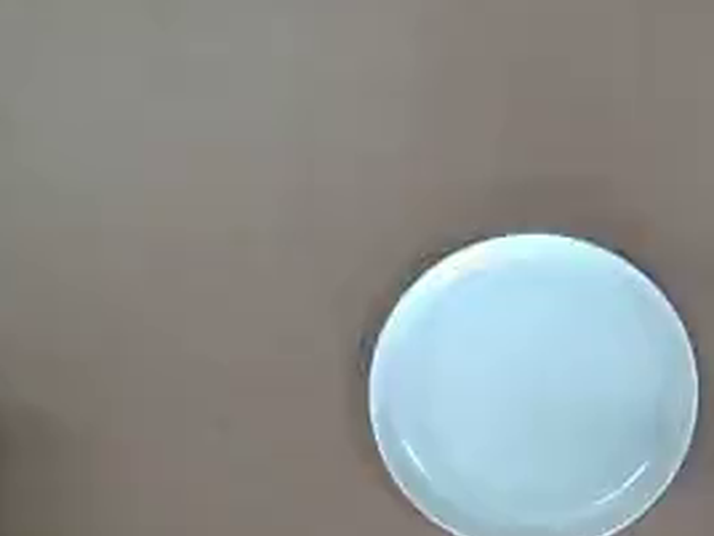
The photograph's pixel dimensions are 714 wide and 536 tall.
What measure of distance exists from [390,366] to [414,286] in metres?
0.048

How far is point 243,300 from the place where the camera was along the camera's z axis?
1.987 ft

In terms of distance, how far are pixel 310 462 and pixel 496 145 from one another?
0.213 metres

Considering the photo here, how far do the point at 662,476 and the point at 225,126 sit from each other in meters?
0.315

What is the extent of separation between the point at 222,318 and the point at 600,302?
0.708 feet

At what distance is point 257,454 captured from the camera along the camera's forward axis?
61.5 cm

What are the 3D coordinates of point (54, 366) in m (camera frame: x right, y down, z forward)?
(-0.174, 0.059, 0.625)

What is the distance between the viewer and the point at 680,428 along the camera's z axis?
56.4cm

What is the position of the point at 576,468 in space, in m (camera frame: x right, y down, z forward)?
(0.127, 0.115, 0.581)

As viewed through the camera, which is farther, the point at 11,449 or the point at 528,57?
the point at 11,449

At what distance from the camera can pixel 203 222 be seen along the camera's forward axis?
604 mm

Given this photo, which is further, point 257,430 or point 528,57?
point 257,430

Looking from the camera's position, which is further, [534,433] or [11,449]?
[11,449]

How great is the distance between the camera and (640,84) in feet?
1.849

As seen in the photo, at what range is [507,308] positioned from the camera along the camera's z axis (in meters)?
0.575

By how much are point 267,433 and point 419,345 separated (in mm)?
107

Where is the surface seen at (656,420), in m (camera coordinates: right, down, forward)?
(0.170, 0.086, 0.569)

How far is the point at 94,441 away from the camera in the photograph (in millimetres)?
627

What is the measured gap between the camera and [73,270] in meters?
0.617

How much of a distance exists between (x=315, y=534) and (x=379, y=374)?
11.2 centimetres

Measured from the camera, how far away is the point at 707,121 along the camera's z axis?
561 mm
